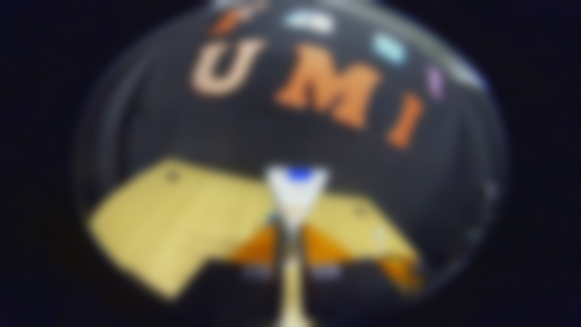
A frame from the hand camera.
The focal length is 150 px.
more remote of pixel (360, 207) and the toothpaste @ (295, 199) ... Pixel (360, 207)
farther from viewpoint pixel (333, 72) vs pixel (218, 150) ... Pixel (218, 150)
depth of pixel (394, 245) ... 39.7 cm
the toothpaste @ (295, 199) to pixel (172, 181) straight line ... 60.0 cm
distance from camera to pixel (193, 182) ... 50.3 cm
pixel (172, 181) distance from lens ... 45.2 cm
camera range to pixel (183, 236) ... 26.4 cm
